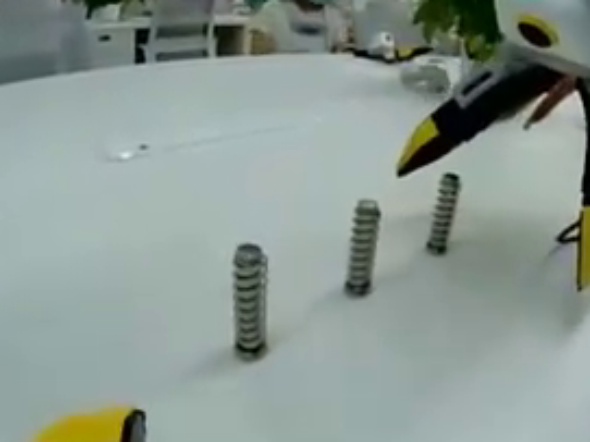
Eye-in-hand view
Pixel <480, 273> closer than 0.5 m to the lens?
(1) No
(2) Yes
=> (2) Yes
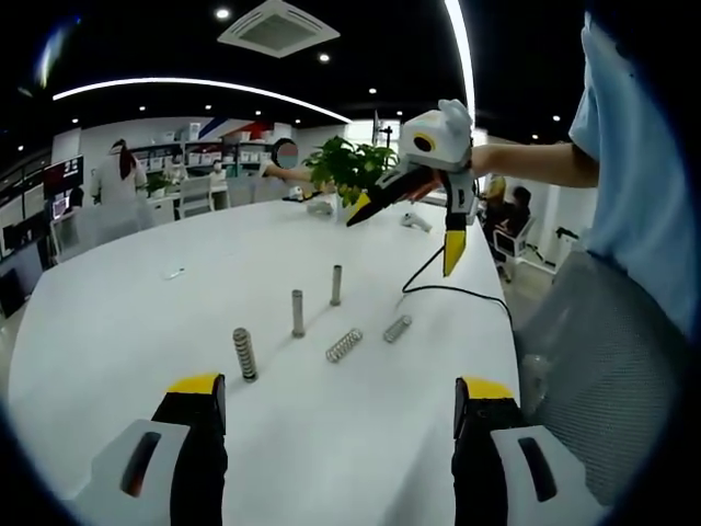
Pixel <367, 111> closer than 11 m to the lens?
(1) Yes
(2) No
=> (1) Yes
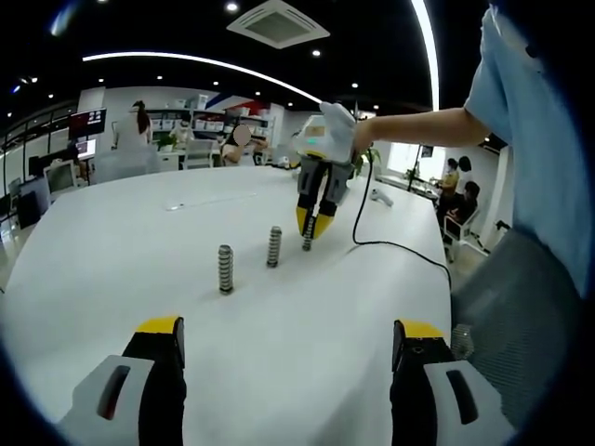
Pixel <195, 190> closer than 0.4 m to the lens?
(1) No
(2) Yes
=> (1) No
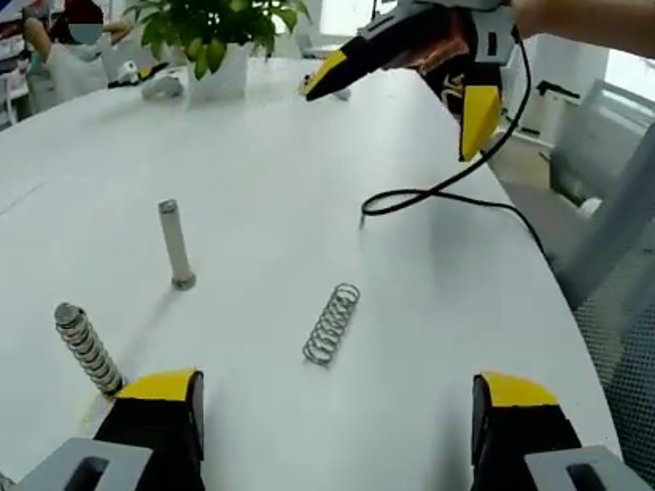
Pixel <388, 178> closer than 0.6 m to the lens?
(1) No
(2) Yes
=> (2) Yes
